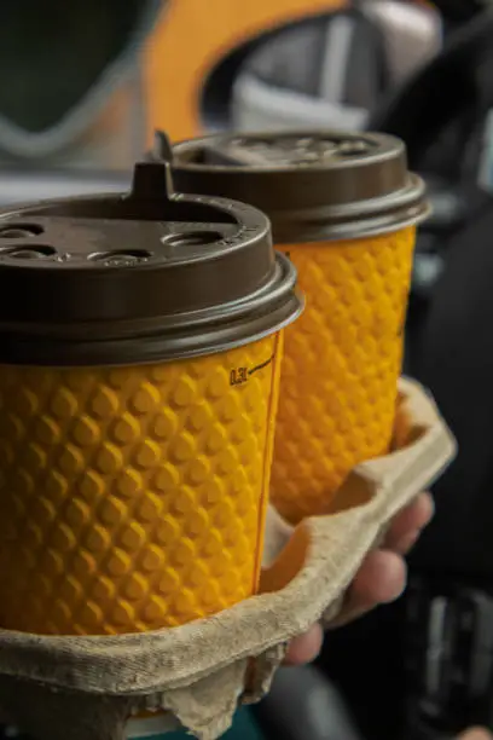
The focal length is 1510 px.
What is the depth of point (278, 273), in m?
0.402
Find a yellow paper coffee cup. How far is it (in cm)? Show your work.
Pixel: (340, 288)
Edges: (311, 132), (347, 502)
Apparent size = sqrt((347 - 311)**2 + (502 - 132)**2) = 372 px
Physical size ~ 11.5 cm
Distance = focal length * physical size / apparent size = 1510 * 11.5 / 372 = 46.7 cm
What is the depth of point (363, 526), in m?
0.469
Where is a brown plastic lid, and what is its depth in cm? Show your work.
Pixel: (306, 179)
Edges: (151, 155), (424, 198)
Apparent size = sqrt((424 - 151)**2 + (198 - 155)**2) = 276 px
Physical size ~ 8.3 cm
Distance = focal length * physical size / apparent size = 1510 * 8.3 / 276 = 45.4 cm
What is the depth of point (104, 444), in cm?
38.1
